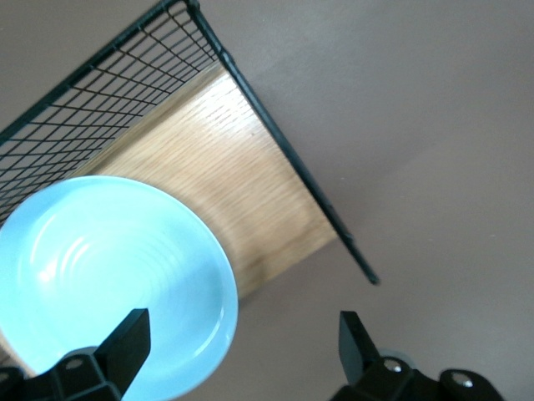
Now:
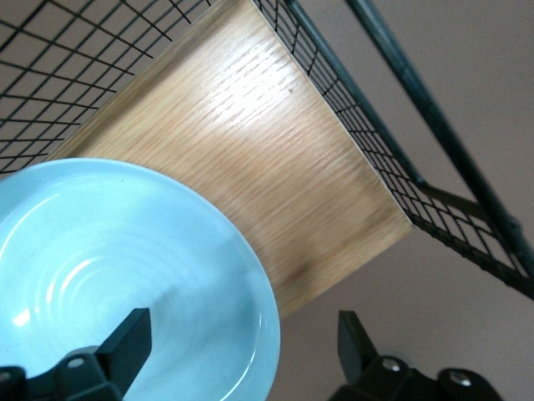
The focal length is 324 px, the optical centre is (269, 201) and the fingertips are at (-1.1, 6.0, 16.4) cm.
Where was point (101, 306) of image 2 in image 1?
[110, 280]
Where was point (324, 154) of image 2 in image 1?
[275, 179]
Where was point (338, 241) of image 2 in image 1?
[284, 241]
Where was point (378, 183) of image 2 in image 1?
[313, 202]
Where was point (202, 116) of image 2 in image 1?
[189, 148]
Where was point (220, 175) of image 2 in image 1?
[201, 190]
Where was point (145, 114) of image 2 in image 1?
[149, 144]
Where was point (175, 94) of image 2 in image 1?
[171, 132]
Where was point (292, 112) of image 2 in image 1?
[253, 149]
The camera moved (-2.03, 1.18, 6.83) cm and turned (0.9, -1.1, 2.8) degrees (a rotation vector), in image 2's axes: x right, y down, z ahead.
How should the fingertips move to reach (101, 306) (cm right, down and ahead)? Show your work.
In image 1: (110, 280)
Lens distortion: small
Without the rotation = (110, 280) rotated by (-0.9, 1.1, -2.8) degrees = (121, 292)
Disparity in x = 121 - 101 = 20 px
Pixels from centre = 121 - 269 = -148 px
Depth = (focal length * move right - pixels from centre * move ahead) / disparity = (324 * (-2.03) - (-148) * 6.83) / 20 = (-657.72 - (-1010.84)) / 20 = 353.12 / 20 = 17.7 cm
Right of the camera = (x - centre x) * depth / focal length = (101 - 269) * 17.7 / 324 = -9.2 cm
Down from the camera = (y - centre y) * depth / focal length = (306 - 201) * 17.7 / 324 = 5.7 cm
Offset = (right, down, depth) - fingertips = (-9.2, 5.7, 17.7) - (-1.1, 6.0, 16.4) = (-8.1, -0.3, 1.3) cm
Between the fingers? no
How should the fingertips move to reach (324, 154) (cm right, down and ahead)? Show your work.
In image 1: (275, 179)
Lens distortion: small
Without the rotation = (275, 179) rotated by (-0.9, 1.1, -2.8) degrees = (280, 184)
Disparity in x = 280 - 324 = -44 px
Pixels from centre = 280 - 269 = 11 px
Depth = (focal length * move right - pixels from centre * move ahead) / disparity = (324 * (-2.03) - 11 * 6.83) / (-44) = (-657.72 - 75.13) / (-44) = -732.85 / (-44) = 16.7 cm
Right of the camera = (x - centre x) * depth / focal length = (324 - 269) * 16.7 / 324 = 2.8 cm
Down from the camera = (y - centre y) * depth / focal length = (154 - 201) * 16.7 / 324 = -2.4 cm
Offset = (right, down, depth) - fingertips = (2.8, -2.4, 16.7) - (-1.1, 6.0, 16.4) = (3.9, -8.4, 0.3) cm
Between the fingers? no
